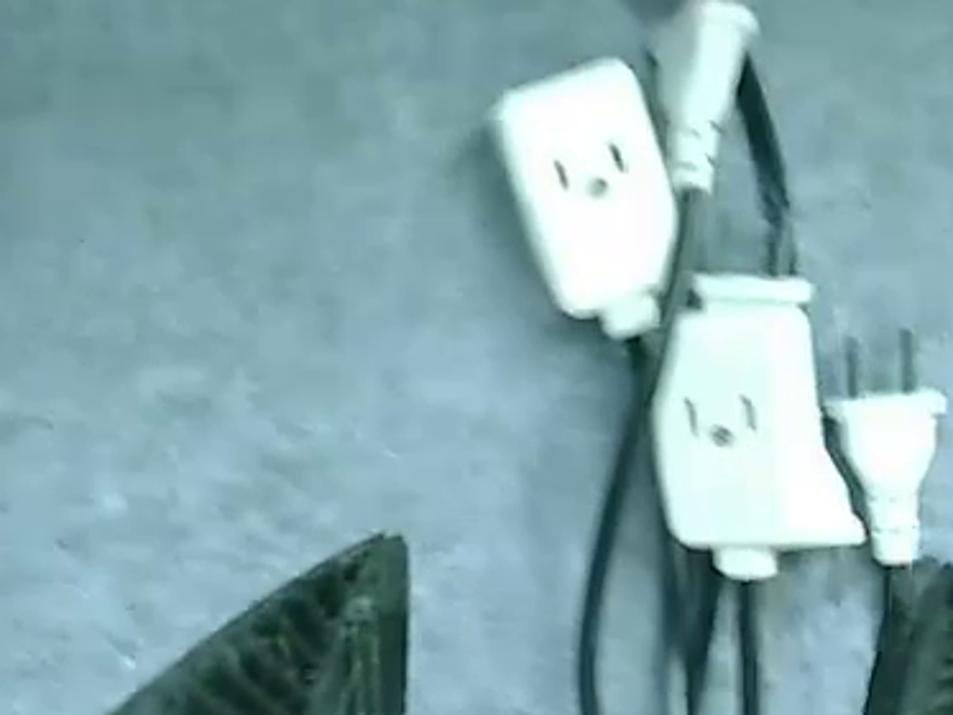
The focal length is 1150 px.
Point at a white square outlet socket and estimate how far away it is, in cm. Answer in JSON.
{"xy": [583, 195], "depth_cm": 23.5}
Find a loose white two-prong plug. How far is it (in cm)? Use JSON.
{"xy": [895, 455], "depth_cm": 24.7}
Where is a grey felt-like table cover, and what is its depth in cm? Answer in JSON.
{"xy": [31, 136], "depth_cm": 24.7}
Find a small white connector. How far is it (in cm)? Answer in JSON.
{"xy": [698, 44], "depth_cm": 23.9}
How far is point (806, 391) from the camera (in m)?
0.234
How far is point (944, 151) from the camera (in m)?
0.260
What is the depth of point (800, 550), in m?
0.259
